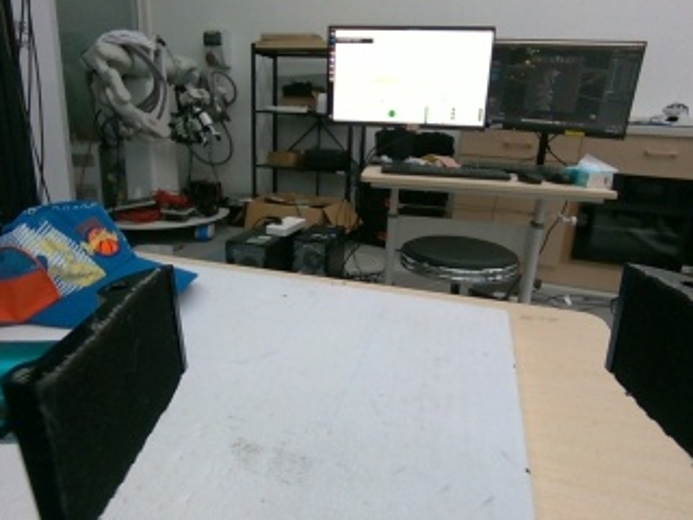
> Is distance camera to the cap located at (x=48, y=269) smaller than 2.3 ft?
Yep.
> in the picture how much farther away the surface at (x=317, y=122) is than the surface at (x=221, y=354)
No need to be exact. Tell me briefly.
Measured from the camera, the surface at (x=317, y=122) sits behind the surface at (x=221, y=354) by 10 ft.
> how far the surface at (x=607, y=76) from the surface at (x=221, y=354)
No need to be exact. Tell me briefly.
The surface at (x=607, y=76) and the surface at (x=221, y=354) are 6 ft apart.
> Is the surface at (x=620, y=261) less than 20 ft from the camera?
Yep.
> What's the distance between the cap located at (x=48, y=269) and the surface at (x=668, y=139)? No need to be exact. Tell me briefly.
The 3D distance between the cap located at (x=48, y=269) and the surface at (x=668, y=139) comes to 8 ft.
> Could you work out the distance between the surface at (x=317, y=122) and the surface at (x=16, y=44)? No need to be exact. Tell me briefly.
The surface at (x=317, y=122) and the surface at (x=16, y=44) are 7 ft apart.
